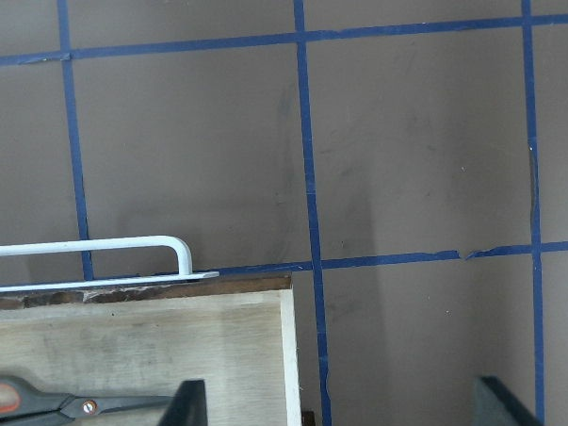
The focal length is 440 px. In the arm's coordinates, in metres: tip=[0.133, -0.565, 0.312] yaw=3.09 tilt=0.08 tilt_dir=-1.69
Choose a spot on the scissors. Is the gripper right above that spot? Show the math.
Scissors: pixel (30, 412)
Where the gripper would land: (314, 274)
Offset right in the picture ≈ -0.234 m
Offset up in the picture ≈ -0.090 m
Picture right, in the arm's axes = (cos(yaw), sin(yaw)) = (cos(3.09), sin(3.09)) = (-0.999, 0.052)
Picture up, in the arm's axes = (-sin(yaw), cos(yaw)) = (-0.052, -0.999)
Move = offset right × picture right + offset up × picture up = -0.234 × (-0.999, 0.052) + (-0.090) × (-0.052, -0.999) = (0.238, 0.078) m
New position = tip + move = (0.133, -0.565) + (0.238, 0.078) = (0.371, -0.487) m
Length of the move = √(0.238² + 0.078²) = 0.250 m
Lined up (within 0.02 m)? 0.250 ≥ 0.02, so no
